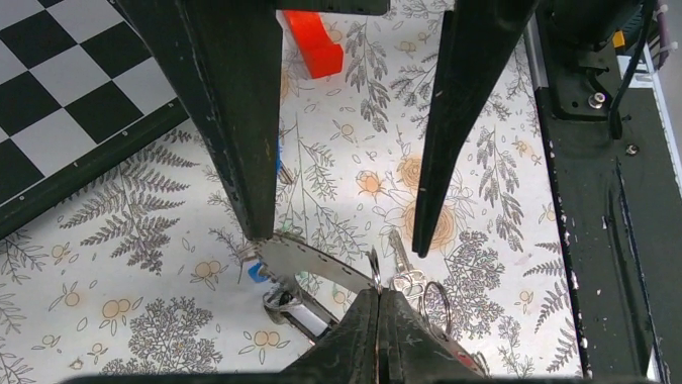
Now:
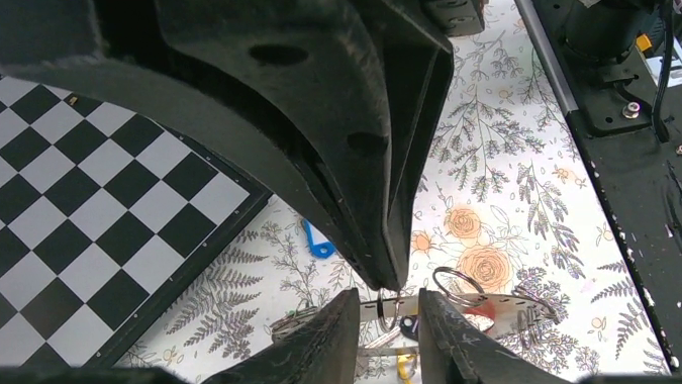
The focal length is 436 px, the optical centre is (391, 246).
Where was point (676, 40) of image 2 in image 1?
[646, 45]
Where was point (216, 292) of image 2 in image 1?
[131, 191]
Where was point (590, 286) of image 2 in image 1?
[525, 260]
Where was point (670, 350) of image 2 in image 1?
[582, 331]
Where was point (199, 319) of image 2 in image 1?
[104, 218]
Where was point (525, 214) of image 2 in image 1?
[479, 178]
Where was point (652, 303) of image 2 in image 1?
[576, 287]
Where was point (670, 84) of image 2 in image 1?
[632, 85]
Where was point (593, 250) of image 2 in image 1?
[535, 226]
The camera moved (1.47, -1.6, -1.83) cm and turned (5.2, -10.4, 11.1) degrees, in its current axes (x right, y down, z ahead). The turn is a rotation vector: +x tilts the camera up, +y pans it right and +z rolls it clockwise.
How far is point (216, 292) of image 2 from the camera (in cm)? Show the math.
Match in image 1: (131, 191)
Lens distortion: small
With the camera's turn undone = (131, 191) rotated by (-5.2, 10.4, -11.1) degrees = (227, 273)
Parallax in y = 273 - 292 = -19 px
Pixels from centre = 273 - 246 = 27 px
Depth = (focal length × move down - pixels from centre × move ahead) / parallax = (436 × (-1.6) - 27 × (-1.83)) / (-19) = (-697.6 - (-49.41)) / (-19) = -648.19 / (-19) = 34.1 cm
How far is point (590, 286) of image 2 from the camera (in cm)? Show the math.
Match in image 1: (525, 260)
Lens distortion: small
With the camera's turn undone = (525, 260) rotated by (-5.2, 10.4, -11.1) degrees = (622, 266)
Parallax in x = 622 - 590 = 32 px
Pixels from centre = 622 - 391 = 231 px
Depth = (focal length × move right - pixels from centre × move ahead) / parallax = (436 × 1.47 - 231 × (-1.83)) / 32 = (640.92 - (-422.73)) / 32 = 1063.65 / 32 = 33.2 cm
